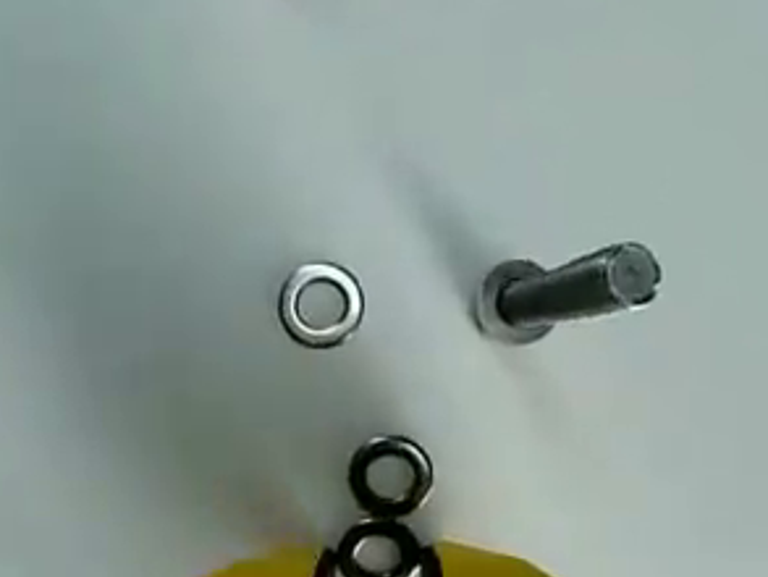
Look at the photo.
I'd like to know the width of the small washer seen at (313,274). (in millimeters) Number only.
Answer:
19
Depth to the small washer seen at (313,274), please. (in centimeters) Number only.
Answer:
12.8
